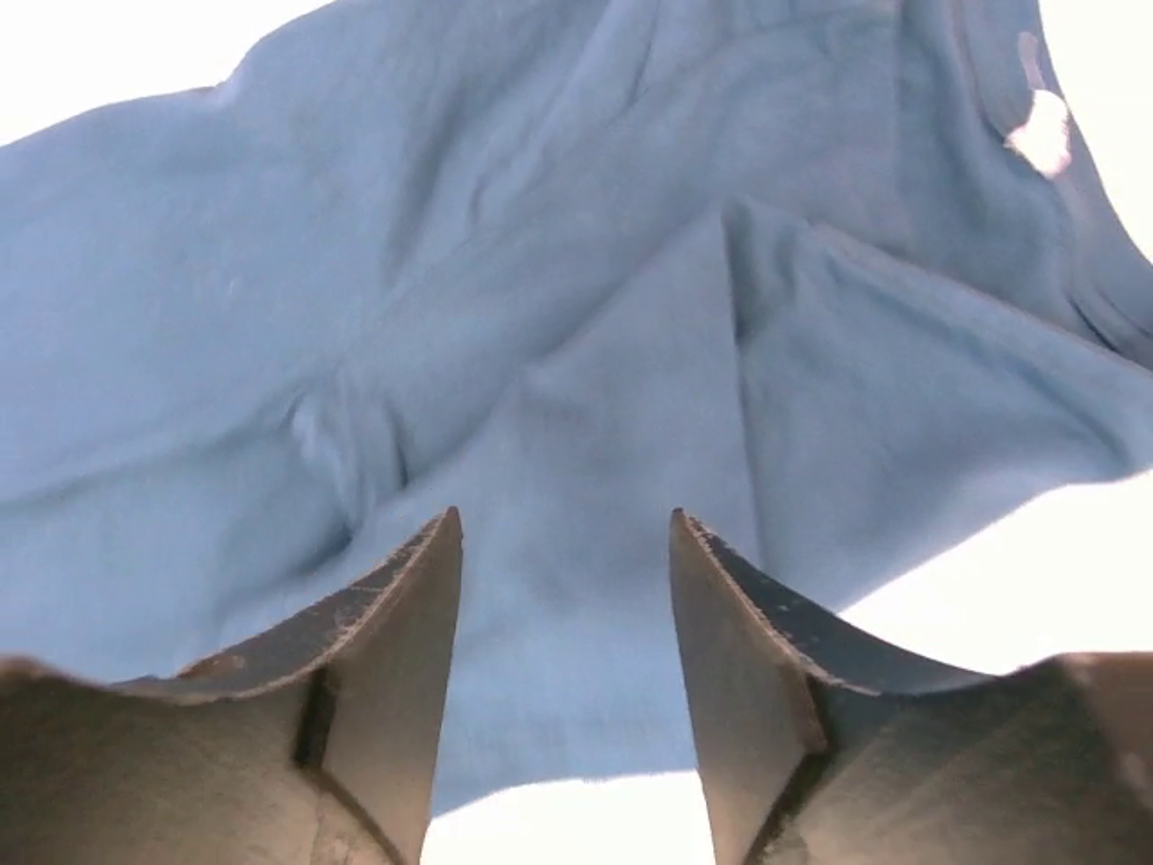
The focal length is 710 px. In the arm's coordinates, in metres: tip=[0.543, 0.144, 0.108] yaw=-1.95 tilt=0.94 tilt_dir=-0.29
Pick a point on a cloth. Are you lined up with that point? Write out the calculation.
Cloth: at (570, 271)
Spot straight below the gripper: (597, 515)
Gap right in the image ≈ -0.008 m
Gap up in the image ≈ 0.080 m
Image right, in the arm's axes = (cos(yaw), sin(yaw)) = (cos(-1.95), sin(-1.95)) = (-0.370, -0.929)
Image up, in the arm's axes = (-sin(yaw), cos(yaw)) = (0.929, -0.370)
Move = gap right * image right + gap up * image up = -0.008 * (-0.370, -0.929) + 0.080 * (0.929, -0.370) = (0.077, -0.022) m
New position = tip + move = (0.543, 0.144) + (0.077, -0.022) = (0.620, 0.122) m
Length of the move = sqrt(0.077^2 + (-0.022)^2) = 0.080 m
Lined up (within 0.02 m)? 0.080 >= 0.02, so no
